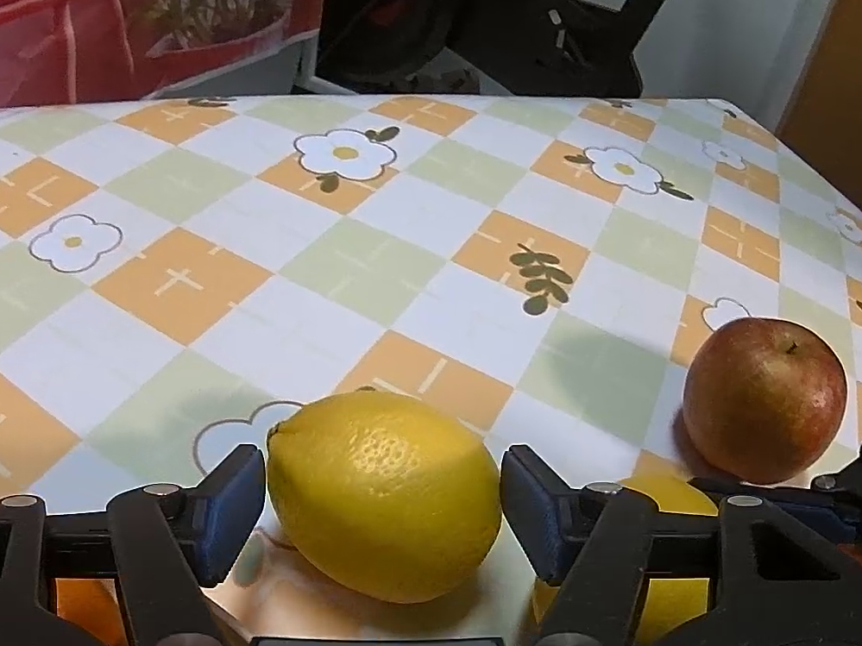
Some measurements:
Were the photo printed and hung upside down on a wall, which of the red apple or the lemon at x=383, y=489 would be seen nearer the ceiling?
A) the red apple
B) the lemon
B

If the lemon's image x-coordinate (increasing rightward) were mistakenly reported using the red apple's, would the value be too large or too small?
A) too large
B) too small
A

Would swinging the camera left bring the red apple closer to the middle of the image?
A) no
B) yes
A

